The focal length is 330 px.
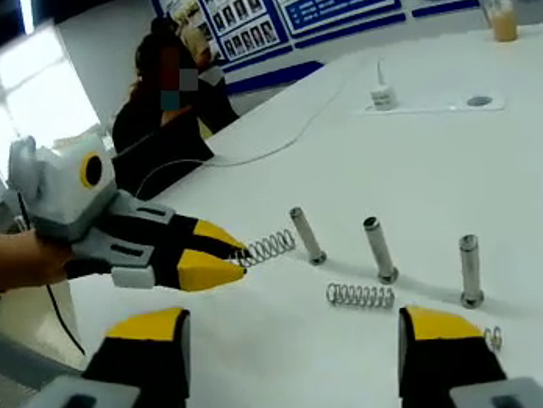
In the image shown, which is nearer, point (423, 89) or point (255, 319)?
point (255, 319)

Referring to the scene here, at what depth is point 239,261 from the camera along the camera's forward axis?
0.258 metres

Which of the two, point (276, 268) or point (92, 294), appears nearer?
point (276, 268)

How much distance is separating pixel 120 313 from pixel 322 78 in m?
0.854

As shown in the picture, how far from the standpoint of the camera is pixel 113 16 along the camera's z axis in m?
3.869

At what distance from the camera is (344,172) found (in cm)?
41.8

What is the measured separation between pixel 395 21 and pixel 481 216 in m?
2.299

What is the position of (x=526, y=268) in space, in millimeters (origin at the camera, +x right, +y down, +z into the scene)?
(179, 54, 180)

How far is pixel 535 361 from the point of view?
0.128 m

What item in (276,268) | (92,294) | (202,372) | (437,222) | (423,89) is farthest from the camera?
(423,89)

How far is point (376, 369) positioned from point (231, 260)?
0.149 m

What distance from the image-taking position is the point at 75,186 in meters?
0.204

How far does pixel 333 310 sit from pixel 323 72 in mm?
948

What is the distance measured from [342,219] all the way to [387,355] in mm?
171

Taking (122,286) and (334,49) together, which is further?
(334,49)

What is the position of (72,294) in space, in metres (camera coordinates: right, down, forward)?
(-0.319, 0.155, 0.445)

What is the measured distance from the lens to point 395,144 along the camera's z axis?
0.419 m

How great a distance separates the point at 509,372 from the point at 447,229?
0.479 feet

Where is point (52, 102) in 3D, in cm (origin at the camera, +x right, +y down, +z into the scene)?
(-303.9, -124.9, 360.8)

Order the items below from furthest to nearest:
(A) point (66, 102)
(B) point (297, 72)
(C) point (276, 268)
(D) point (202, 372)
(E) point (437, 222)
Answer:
(A) point (66, 102), (B) point (297, 72), (C) point (276, 268), (E) point (437, 222), (D) point (202, 372)

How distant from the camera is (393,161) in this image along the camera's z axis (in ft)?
1.261

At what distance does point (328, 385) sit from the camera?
7.55 inches

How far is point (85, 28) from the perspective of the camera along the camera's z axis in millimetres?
3669
